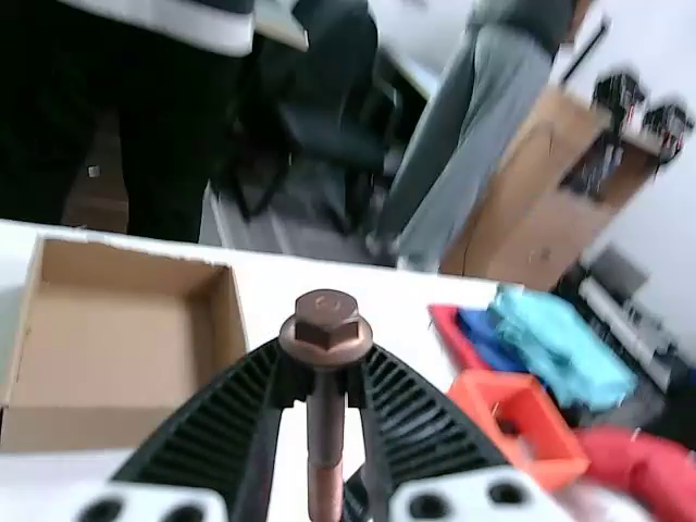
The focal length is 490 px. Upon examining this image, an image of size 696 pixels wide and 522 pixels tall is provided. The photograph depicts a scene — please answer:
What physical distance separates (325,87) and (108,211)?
937 millimetres

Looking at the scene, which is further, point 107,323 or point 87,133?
point 87,133

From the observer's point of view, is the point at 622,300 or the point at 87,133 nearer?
the point at 87,133

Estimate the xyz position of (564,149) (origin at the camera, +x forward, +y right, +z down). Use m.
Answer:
(1.611, 0.707, -0.360)

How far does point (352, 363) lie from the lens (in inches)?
4.57

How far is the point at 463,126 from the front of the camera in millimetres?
1488

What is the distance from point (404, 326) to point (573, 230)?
1.564m

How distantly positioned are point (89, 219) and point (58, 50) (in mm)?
515

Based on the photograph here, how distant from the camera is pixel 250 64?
5.560 feet

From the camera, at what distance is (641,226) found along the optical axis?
95.66 inches

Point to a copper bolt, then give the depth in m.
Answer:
(324, 325), 0.112 m

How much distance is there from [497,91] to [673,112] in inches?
33.46

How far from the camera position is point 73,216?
114.3 centimetres

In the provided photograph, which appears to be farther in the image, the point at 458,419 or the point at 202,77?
the point at 202,77

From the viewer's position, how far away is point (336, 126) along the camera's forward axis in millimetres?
1807

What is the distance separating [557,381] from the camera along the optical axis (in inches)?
20.48

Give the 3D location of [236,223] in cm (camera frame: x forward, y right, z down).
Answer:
(171.4, -39.2, -12.6)

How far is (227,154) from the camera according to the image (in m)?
1.995
